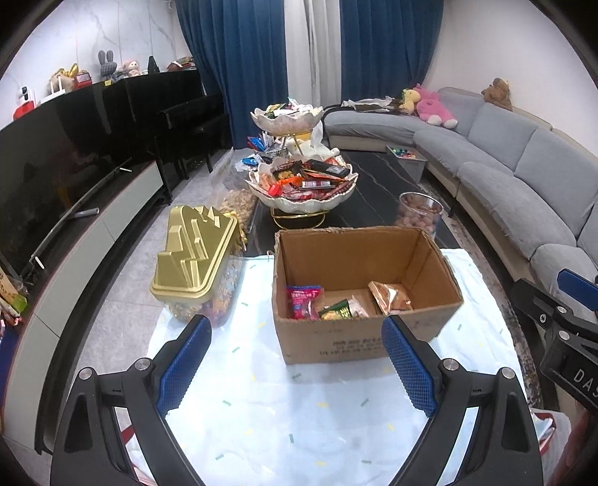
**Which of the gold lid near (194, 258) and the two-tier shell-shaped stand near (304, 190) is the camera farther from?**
The more distant is the two-tier shell-shaped stand.

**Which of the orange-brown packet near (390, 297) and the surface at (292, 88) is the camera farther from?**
The more distant is the surface at (292, 88).

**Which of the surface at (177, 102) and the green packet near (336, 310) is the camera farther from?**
The more distant is the surface at (177, 102).

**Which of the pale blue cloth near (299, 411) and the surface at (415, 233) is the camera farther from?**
The more distant is the surface at (415, 233).

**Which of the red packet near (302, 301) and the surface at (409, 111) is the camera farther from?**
The more distant is the surface at (409, 111).

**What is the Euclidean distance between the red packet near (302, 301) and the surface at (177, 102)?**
Close to 235.8 cm.

